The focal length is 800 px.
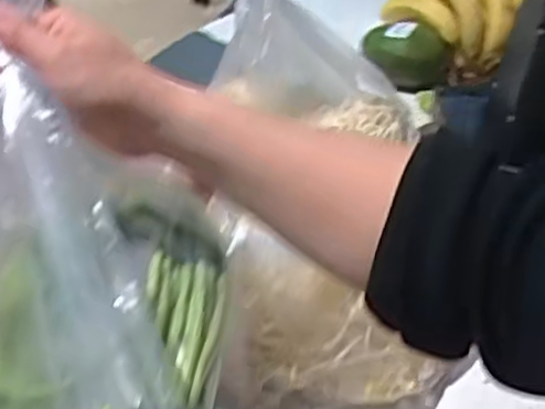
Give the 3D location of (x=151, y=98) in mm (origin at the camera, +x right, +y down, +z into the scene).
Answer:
(-67, -59, 441)

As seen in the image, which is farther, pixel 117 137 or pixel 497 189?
pixel 117 137

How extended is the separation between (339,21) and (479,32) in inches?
11.57

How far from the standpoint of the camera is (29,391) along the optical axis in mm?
464

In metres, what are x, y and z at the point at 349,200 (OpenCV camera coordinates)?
(0.043, -0.003, 0.445)

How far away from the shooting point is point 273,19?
0.817m

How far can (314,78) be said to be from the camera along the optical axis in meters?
0.867

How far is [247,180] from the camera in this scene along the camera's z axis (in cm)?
46.1

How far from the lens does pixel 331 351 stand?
698mm

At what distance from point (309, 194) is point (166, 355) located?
122 millimetres

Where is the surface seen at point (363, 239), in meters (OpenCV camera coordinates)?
(0.051, 0.020, 0.450)

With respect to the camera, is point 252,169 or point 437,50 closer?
point 252,169

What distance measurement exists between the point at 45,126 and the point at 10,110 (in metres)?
0.025

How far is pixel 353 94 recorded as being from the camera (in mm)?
858

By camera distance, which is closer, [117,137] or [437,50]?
[117,137]

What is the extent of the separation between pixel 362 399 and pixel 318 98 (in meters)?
0.347

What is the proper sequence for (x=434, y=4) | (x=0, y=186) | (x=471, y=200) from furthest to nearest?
(x=434, y=4) → (x=0, y=186) → (x=471, y=200)

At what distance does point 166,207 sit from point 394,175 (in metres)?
0.155

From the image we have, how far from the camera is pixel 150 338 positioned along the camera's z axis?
43.3 cm

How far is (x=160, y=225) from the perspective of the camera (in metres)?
0.503

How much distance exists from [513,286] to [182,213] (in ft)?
0.707

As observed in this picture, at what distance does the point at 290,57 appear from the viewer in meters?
0.849

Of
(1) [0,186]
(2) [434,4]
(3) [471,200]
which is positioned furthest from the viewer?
(2) [434,4]
